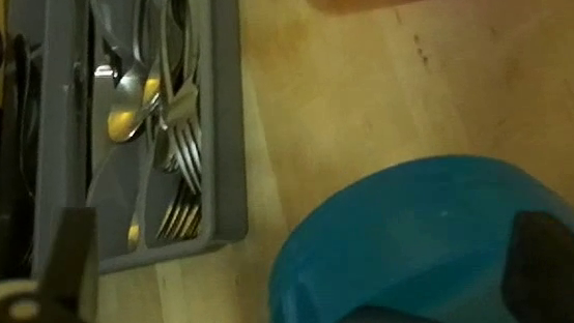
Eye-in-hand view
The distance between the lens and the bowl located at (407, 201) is 24.2 centimetres.
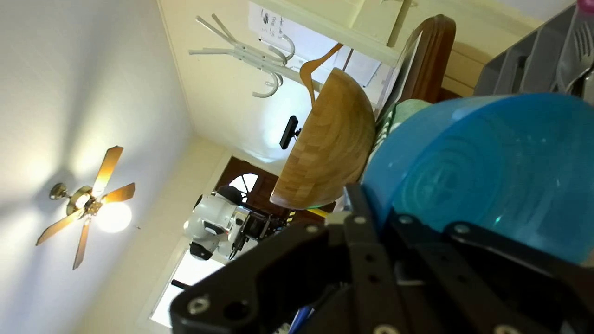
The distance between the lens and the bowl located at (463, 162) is 18.7 centimetres.
